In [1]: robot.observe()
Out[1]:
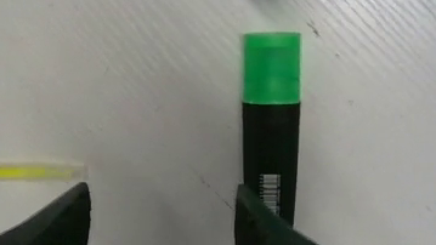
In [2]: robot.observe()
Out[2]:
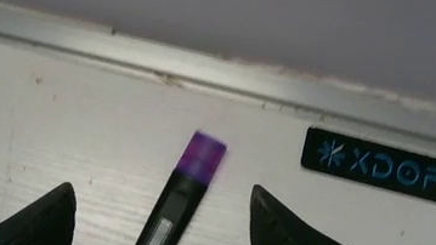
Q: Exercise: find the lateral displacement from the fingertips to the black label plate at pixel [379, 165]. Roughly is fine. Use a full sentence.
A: In the left-right direction, the black label plate at pixel [379, 165] is displaced from the claw by 6 in right.
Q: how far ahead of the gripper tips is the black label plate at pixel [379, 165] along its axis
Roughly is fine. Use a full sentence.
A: To be level with the black label plate at pixel [379, 165], the gripper must still advance 5 in.
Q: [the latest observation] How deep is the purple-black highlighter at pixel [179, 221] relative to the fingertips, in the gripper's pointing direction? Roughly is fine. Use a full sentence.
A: Moving straight along its axis, the tool tip reaches the level of the purple-black highlighter at pixel [179, 221] after 3 in.
